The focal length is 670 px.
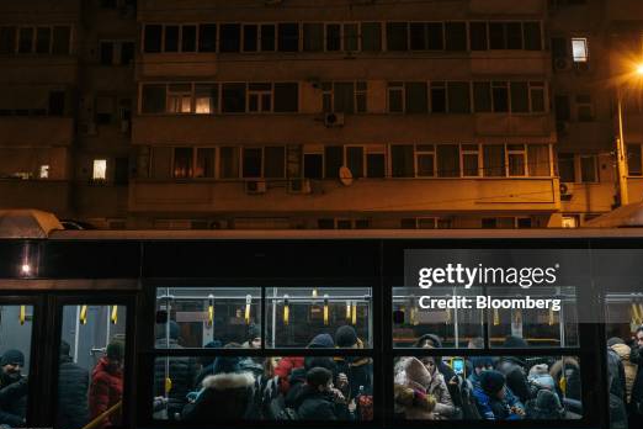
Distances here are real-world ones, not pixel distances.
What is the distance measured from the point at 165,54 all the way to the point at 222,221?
5713 millimetres

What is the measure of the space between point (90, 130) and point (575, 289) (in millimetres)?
19790

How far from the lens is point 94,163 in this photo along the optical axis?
23.1 metres

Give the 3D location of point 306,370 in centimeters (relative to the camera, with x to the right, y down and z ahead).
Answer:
(-15, 151, 654)

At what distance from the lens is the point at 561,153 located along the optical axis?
22386mm

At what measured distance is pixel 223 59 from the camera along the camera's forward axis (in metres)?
21.6

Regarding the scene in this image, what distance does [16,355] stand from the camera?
6677 mm

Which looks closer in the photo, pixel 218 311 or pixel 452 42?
pixel 218 311

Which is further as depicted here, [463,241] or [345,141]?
[345,141]

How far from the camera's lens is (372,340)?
21.4ft

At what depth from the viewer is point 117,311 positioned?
264 inches

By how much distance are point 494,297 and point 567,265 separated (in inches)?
31.9

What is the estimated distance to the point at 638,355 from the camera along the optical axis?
658 centimetres

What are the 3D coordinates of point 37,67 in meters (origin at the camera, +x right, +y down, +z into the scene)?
(-9.54, -4.95, 22.66)

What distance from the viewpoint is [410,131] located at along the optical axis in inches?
832

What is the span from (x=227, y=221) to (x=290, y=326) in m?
15.0

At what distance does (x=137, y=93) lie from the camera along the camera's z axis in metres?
21.8

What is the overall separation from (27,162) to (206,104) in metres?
6.21

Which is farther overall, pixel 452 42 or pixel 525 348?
pixel 452 42

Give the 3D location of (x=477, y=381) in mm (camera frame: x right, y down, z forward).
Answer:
(1509, 1615, 6491)

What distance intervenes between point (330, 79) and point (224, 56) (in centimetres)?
351
